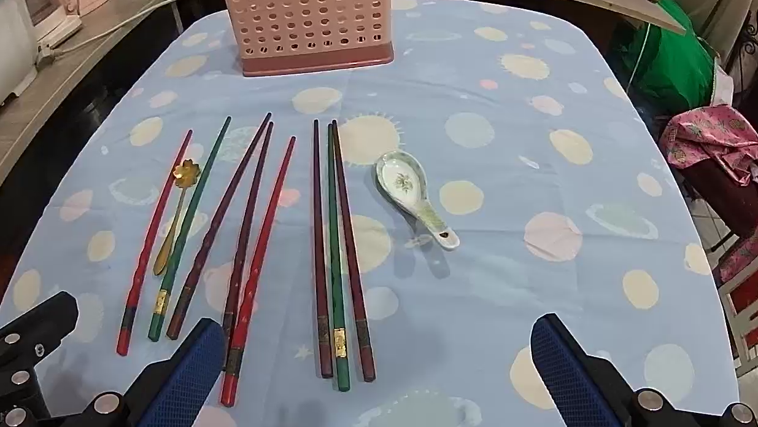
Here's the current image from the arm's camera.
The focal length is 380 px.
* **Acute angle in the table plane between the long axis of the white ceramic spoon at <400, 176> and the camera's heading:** 13°
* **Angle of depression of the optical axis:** 53°
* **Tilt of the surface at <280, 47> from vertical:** 2°
